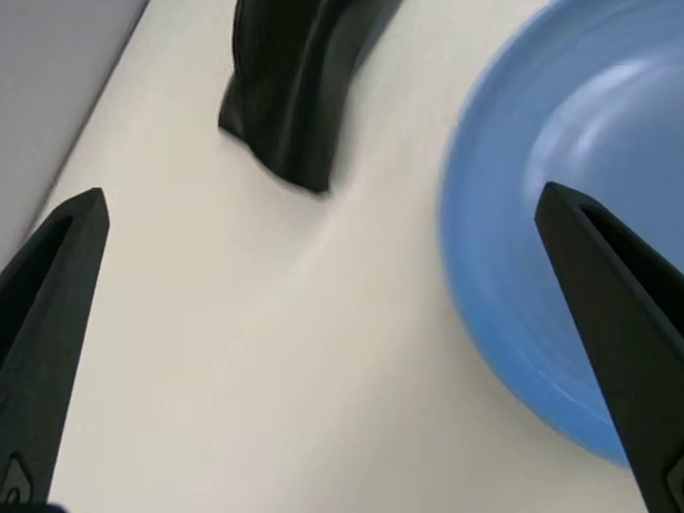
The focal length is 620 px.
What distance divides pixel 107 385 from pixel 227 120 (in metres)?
0.172

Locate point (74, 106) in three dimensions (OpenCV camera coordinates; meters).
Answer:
(-0.145, -0.081, 0.316)

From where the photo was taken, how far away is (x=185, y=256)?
325 millimetres

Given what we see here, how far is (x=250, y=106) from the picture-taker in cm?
27.6

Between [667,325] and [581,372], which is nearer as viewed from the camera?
[667,325]

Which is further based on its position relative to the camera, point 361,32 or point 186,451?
point 186,451

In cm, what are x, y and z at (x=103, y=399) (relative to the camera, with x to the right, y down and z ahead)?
(-14.1, 8.4, 35.3)

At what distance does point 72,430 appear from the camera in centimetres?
36.3

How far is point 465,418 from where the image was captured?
0.963 feet

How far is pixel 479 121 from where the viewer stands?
0.252 meters

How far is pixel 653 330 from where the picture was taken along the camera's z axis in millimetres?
93

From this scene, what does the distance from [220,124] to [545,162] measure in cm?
15.6

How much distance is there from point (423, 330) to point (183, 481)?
166mm

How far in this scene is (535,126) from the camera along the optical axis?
0.854 ft

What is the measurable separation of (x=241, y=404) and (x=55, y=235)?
0.241 meters

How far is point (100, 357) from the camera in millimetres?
350

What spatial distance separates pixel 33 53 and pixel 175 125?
0.077 meters

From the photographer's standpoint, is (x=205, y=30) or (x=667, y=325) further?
(x=205, y=30)

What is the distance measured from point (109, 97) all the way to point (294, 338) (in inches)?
6.56

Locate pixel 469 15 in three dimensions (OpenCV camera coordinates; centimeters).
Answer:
(5.5, -10.5, 26.9)

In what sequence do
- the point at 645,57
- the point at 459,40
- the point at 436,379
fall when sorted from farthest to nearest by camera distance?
the point at 436,379 → the point at 459,40 → the point at 645,57

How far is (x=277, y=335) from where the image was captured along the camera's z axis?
0.315 m

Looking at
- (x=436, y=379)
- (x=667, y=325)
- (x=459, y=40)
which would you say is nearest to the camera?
(x=667, y=325)
